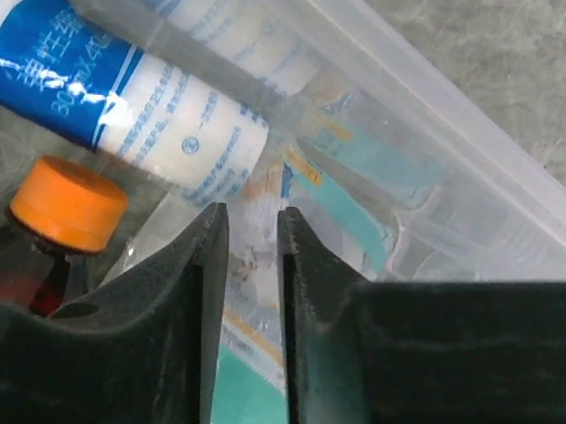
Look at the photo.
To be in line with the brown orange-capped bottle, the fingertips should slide 5.2 cm left.
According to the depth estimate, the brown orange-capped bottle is 13.6 cm from the camera.
